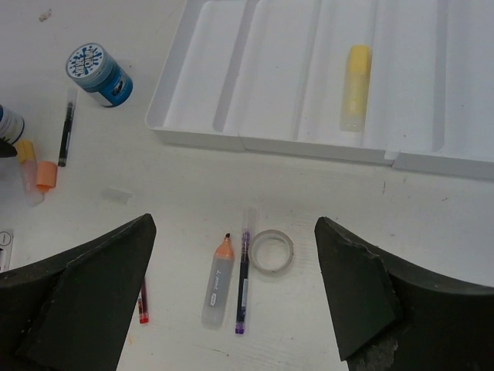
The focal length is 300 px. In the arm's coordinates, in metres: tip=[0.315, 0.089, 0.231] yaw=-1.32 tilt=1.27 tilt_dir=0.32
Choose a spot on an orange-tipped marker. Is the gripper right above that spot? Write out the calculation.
Orange-tipped marker: pixel (218, 285)
Going straight down, the gripper lands at: (282, 270)
Gap right in the picture ≈ -0.073 m
Gap up in the picture ≈ -0.015 m
Picture right, in the arm's axes = (cos(yaw), sin(yaw)) = (cos(-1.32), sin(-1.32)) = (0.248, -0.969)
Picture up, in the arm's axes = (-sin(yaw), cos(yaw)) = (0.969, 0.248)
Move = gap right × picture right + gap up × picture up = -0.073 × (0.248, -0.969) + (-0.015) × (0.969, 0.248) = (-0.033, 0.067) m
New position = tip + move = (0.315, 0.089) + (-0.033, 0.067) = (0.282, 0.156) m
Distance to move = √((-0.033)² + 0.067²) = 0.075 m
Lined up (within 0.02 m)? 0.075 ≥ 0.02, so no
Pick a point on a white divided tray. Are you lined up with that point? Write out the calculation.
White divided tray: pixel (252, 77)
Going straight down, the gripper lands at: (282, 270)
Gap right in the picture ≈ -0.032 m
Gap up in the picture ≈ 0.268 m
Picture right, in the arm's axes = (cos(yaw), sin(yaw)) = (cos(-1.32), sin(-1.32)) = (0.248, -0.969)
Picture up, in the arm's axes = (-sin(yaw), cos(yaw)) = (0.969, 0.248)
Move = gap right × picture right + gap up × picture up = -0.032 × (0.248, -0.969) + 0.268 × (0.969, 0.248) = (0.252, 0.097) m
New position = tip + move = (0.315, 0.089) + (0.252, 0.097) = (0.567, 0.186) m
Distance to move = √(0.252² + 0.097²) = 0.270 m
Lined up (within 0.02 m)? 0.270 ≥ 0.02, so no
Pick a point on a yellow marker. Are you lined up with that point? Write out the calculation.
Yellow marker: pixel (353, 108)
Going straight down, the gripper lands at: (282, 270)
Gap right in the picture ≈ 0.096 m
Gap up in the picture ≈ 0.189 m
Picture right, in the arm's axes = (cos(yaw), sin(yaw)) = (cos(-1.32), sin(-1.32)) = (0.248, -0.969)
Picture up, in the arm's axes = (-sin(yaw), cos(yaw)) = (0.969, 0.248)
Move = gap right × picture right + gap up × picture up = 0.096 × (0.248, -0.969) + 0.189 × (0.969, 0.248) = (0.207, -0.046) m
New position = tip + move = (0.315, 0.089) + (0.207, -0.046) = (0.522, 0.043) m
Distance to move = √(0.207² + (-0.046)²) = 0.212 m
Lined up (within 0.02 m)? 0.212 ≥ 0.02, so no
